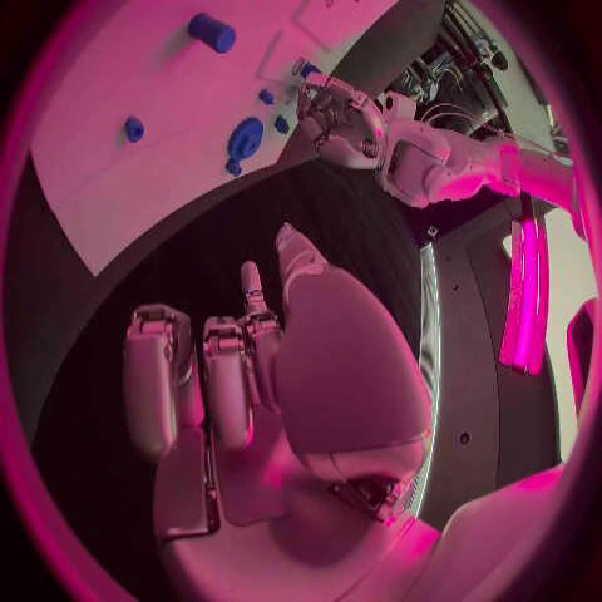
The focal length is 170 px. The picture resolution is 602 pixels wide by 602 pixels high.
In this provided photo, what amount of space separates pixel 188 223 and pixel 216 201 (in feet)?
0.23

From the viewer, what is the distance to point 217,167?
20.9 centimetres

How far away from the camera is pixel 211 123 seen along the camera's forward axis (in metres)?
0.14

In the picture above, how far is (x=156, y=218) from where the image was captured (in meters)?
0.17

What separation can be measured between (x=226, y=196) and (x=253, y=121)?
0.521ft

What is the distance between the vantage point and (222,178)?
0.787 ft

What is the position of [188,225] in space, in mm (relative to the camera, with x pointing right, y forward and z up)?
(-194, 259, 109)

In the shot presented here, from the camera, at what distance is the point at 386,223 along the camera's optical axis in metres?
1.65

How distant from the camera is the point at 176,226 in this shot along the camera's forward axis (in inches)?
9.24

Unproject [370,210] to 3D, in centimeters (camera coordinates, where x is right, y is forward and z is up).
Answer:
(72.7, 148.2, 71.0)

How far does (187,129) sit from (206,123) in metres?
0.02

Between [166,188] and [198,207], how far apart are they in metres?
0.11

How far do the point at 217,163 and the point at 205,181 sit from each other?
1.11 inches

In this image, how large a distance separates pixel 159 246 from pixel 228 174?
15.2 cm

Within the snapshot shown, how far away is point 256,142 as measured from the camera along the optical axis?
20.7cm

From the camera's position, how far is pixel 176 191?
6.74 inches

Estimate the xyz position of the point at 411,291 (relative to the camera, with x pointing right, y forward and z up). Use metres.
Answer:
(1.315, 1.668, 0.081)

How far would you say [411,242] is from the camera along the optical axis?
2145 mm
